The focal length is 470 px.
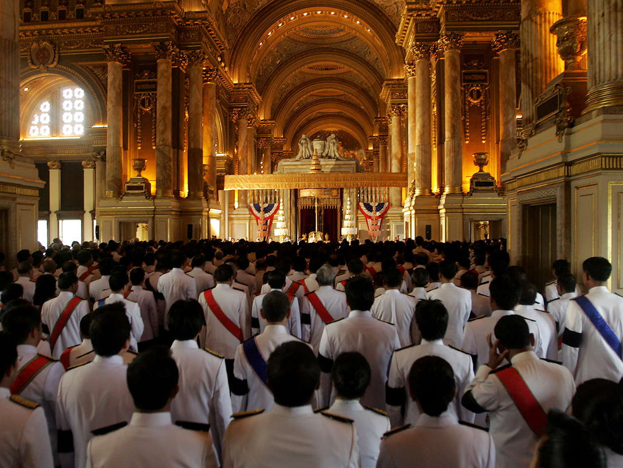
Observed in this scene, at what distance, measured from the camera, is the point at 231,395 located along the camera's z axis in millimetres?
4113

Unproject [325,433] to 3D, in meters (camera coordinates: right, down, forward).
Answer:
(0.06, 0.86, 2.02)

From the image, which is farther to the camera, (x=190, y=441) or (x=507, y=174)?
(x=507, y=174)

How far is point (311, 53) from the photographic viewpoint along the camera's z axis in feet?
117

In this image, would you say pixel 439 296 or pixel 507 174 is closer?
pixel 439 296

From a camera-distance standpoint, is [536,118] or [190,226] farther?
[190,226]

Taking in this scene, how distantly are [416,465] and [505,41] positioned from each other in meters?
18.3

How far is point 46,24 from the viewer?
21307mm

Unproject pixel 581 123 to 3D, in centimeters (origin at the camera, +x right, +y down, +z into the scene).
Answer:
(371, -152, 633)

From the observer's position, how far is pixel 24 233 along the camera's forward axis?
10.4m

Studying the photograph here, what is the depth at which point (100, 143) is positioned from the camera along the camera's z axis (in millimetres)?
22416

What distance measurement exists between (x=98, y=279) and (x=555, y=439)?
6.35 meters

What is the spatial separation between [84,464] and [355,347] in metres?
1.95

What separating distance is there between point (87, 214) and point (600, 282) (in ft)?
78.0

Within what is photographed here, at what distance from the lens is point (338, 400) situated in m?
2.40

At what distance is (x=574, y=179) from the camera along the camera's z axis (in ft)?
20.6

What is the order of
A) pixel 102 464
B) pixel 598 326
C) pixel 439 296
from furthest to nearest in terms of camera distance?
pixel 439 296
pixel 598 326
pixel 102 464

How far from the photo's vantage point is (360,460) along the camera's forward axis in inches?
87.7

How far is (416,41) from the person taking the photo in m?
18.2

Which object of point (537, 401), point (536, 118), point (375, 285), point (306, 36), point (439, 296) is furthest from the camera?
point (306, 36)

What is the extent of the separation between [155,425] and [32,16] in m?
25.2

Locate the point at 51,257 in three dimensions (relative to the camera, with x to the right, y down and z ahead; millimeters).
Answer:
(-5332, 482, 9716)

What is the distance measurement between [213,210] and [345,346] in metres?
17.7
